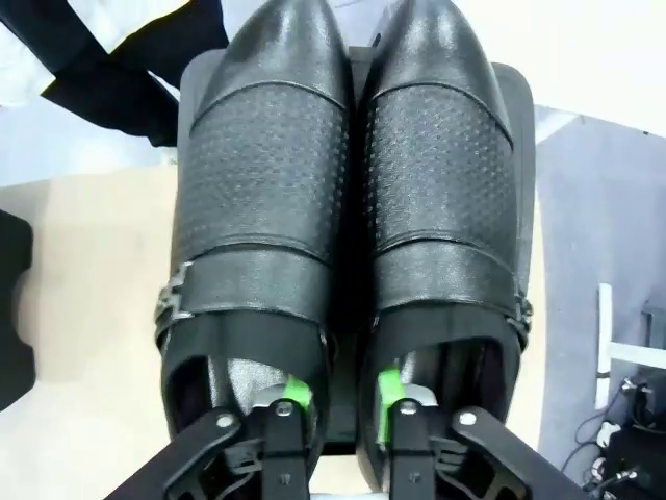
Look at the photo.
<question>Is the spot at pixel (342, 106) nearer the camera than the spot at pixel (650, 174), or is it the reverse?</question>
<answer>Should be the spot at pixel (342, 106).</answer>
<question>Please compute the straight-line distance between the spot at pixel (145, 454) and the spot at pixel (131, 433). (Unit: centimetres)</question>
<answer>Estimated: 2.2 cm.</answer>
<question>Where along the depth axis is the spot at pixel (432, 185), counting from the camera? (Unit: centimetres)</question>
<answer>That's 13.2 cm.</answer>
